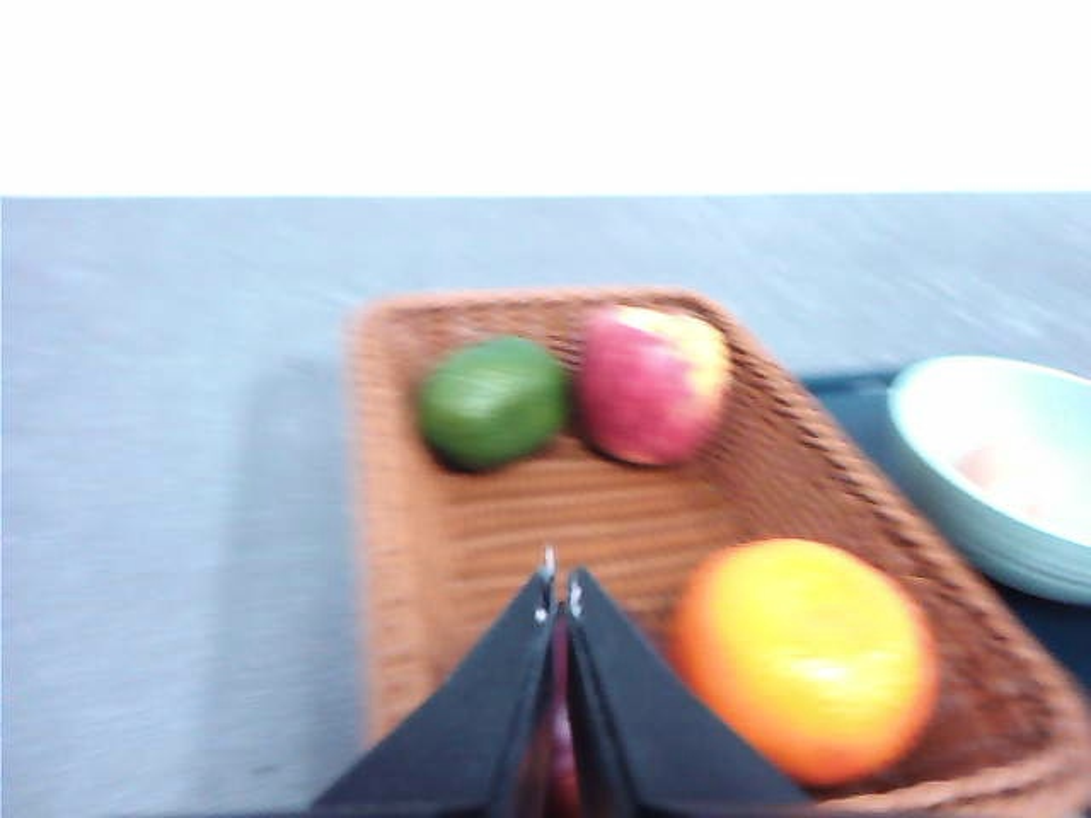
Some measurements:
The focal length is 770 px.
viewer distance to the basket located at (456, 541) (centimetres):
32.5
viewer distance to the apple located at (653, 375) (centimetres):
33.9
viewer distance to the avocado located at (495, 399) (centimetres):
33.9
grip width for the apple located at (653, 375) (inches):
2.7
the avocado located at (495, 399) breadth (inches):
2.9
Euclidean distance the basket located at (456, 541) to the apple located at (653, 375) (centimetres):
11.1
